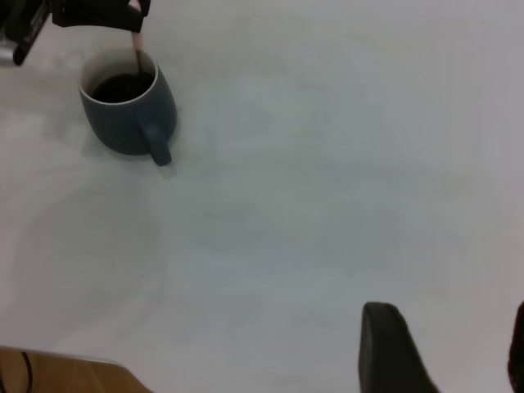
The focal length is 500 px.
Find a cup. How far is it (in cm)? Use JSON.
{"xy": [137, 126], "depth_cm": 52.3}
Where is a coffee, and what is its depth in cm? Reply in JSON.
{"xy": [123, 88], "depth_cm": 55.5}
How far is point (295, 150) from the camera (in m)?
0.573
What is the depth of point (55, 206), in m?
0.537
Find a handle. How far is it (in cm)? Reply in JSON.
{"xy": [155, 139], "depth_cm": 52.1}
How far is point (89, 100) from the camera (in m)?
0.505
